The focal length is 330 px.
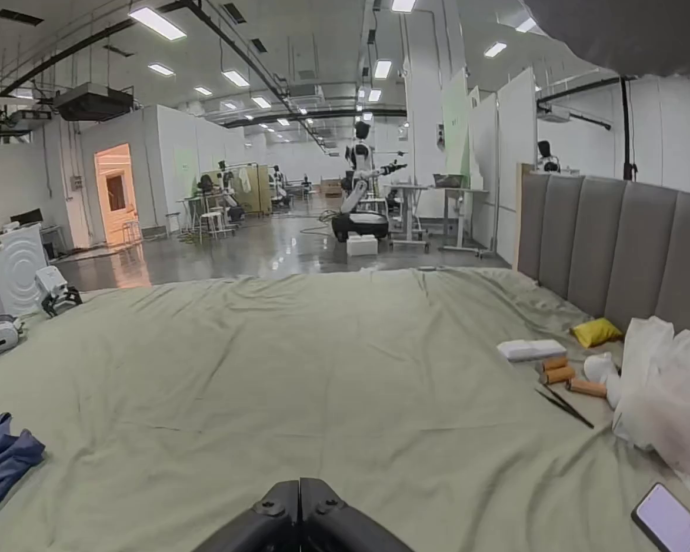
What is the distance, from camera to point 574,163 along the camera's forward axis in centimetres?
765.7

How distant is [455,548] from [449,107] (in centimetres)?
477.0

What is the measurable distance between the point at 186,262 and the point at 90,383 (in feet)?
12.75

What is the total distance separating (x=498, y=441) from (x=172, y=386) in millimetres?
506

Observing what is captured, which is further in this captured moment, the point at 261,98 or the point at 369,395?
the point at 261,98

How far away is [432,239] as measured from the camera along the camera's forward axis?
14.796 ft

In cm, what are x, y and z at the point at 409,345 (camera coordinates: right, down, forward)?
(12.3, 12.8, 62.0)

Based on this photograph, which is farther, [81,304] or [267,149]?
[267,149]

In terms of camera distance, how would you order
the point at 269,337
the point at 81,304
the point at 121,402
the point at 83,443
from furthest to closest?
the point at 81,304 → the point at 269,337 → the point at 121,402 → the point at 83,443

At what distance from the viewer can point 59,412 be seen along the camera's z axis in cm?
38.9

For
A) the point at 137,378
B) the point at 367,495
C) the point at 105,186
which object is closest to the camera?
the point at 367,495

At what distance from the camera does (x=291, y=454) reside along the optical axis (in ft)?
1.16

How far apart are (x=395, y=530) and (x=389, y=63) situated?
7550mm

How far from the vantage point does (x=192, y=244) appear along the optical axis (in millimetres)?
5129

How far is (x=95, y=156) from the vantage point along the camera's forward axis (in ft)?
19.71

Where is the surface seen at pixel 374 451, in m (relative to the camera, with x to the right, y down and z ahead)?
(0.040, 0.207, 0.362)

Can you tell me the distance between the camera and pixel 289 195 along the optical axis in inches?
275.92

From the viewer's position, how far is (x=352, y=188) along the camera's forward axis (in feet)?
14.22

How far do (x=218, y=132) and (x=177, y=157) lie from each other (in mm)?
1075

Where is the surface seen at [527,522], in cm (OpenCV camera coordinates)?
(19.8, 23.6, 24.5)

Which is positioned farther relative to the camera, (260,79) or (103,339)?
(260,79)

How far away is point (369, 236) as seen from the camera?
3797 mm

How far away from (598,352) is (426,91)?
6111 millimetres
